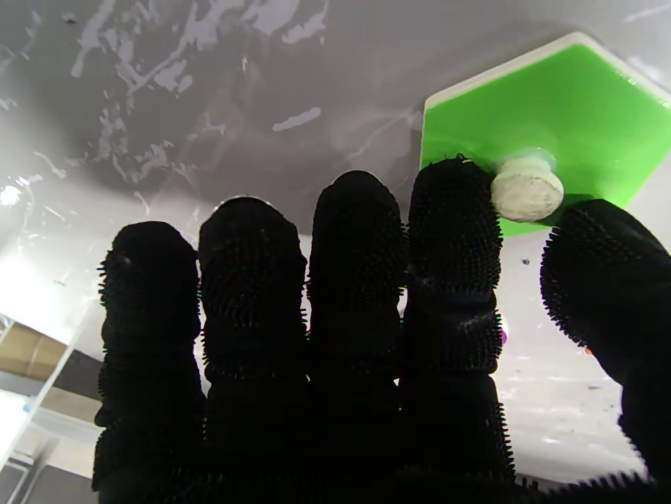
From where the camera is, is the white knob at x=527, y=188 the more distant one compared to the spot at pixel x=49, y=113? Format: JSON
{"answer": false}
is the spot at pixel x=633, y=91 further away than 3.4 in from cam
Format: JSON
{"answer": false}
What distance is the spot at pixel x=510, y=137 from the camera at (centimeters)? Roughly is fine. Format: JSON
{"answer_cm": 7}
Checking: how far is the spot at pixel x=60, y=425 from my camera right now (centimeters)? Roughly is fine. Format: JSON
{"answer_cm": 59}
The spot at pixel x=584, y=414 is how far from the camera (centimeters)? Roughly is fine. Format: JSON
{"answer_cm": 22}
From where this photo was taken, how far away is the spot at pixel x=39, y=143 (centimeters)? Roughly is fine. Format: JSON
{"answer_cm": 12}
